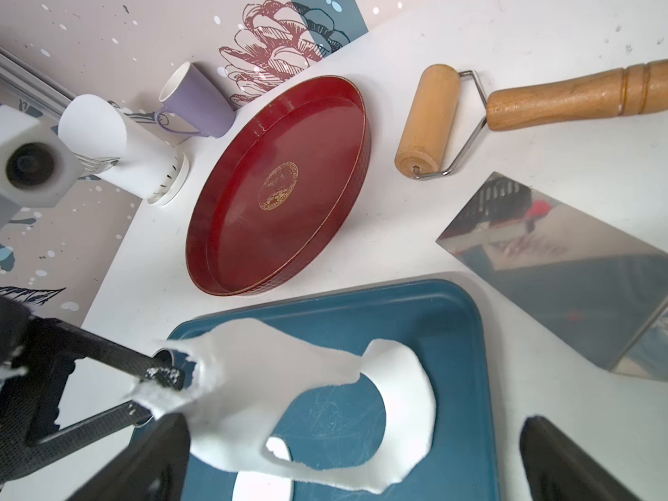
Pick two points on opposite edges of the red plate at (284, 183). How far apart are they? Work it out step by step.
Real size ≈ 29.3 cm
Edges: (212, 294), (352, 84)
Apparent size = √((352 - 212)² + (294 - 84)²) = 252 px
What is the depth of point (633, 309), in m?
0.172
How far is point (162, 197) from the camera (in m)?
0.601
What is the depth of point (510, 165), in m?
0.249
